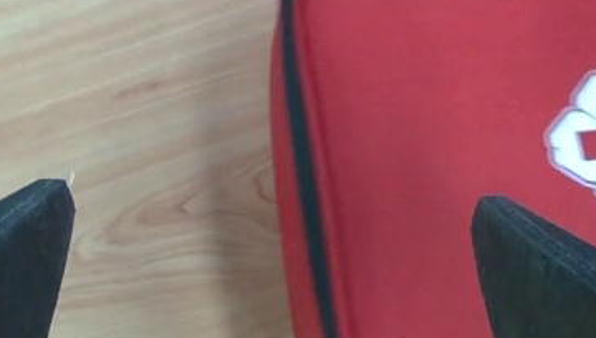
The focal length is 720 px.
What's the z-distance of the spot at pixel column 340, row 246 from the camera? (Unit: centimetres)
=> Depth: 26.0 cm.
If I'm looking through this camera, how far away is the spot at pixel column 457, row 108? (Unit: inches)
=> Maybe 10.9 in.
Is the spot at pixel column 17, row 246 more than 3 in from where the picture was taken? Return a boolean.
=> True
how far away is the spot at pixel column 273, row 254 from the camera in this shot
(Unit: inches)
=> I'd estimate 14.1 in.
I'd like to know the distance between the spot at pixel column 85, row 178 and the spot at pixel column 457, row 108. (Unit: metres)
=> Best guess: 0.189 m.
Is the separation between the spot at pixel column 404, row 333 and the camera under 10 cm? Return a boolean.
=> False
